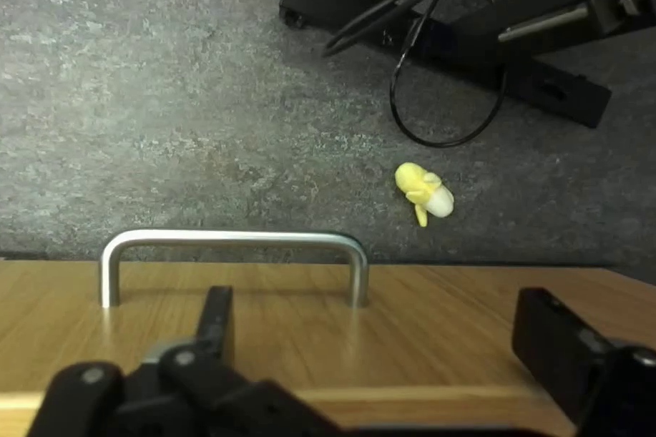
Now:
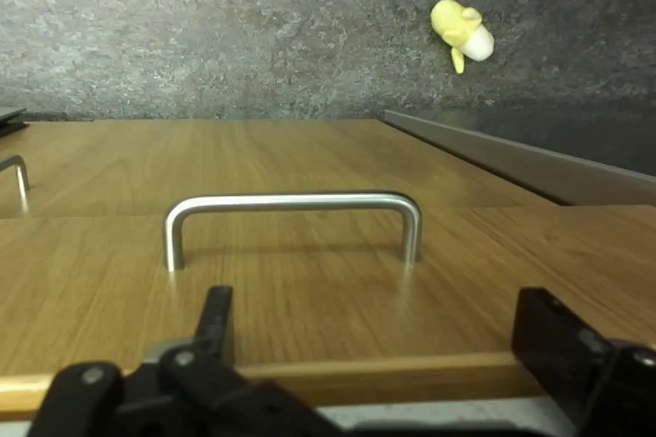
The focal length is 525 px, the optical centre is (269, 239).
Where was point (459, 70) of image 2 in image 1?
[423, 223]
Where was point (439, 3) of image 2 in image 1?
[402, 165]
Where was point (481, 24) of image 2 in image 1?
[441, 186]
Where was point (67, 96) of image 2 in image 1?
[49, 236]
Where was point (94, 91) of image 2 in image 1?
[75, 233]
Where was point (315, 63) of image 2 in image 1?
[288, 212]
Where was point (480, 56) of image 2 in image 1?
[441, 213]
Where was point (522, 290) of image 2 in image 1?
on the gripper
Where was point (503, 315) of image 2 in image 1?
moved
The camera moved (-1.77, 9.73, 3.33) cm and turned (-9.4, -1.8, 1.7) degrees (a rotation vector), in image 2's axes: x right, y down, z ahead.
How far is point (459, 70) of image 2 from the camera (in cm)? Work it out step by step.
Match in image 1: (423, 223)
Lens distortion: small
Without the rotation = (423, 223) rotated by (9.4, 1.8, -1.7) degrees = (442, 130)
Shift in y = 130 − 70 = 60 px
Pixels from centre = 130 − 239 = -109 px
Depth = (focal length × move down − pixels from centre × move ahead) / shift = (525 × 9.73 − (-109) × 3.33) / 60 = (5108.25 − (-362.97)) / 60 = 5471.22 / 60 = 91.2 cm
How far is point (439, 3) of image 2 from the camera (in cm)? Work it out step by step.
Match in image 1: (402, 165)
Lens distortion: small
Without the rotation = (402, 165) rotated by (9.4, 1.8, -1.7) degrees = (422, 69)
Shift in y = 69 − 3 = 66 px
Pixels from centre = 69 − 239 = -170 px
Depth = (focal length × move down − pixels from centre × move ahead) / shift = (525 × 9.73 − (-170) × 3.33) / 66 = (5108.25 − (-566.1)) / 66 = 5674.35 / 66 = 86.0 cm
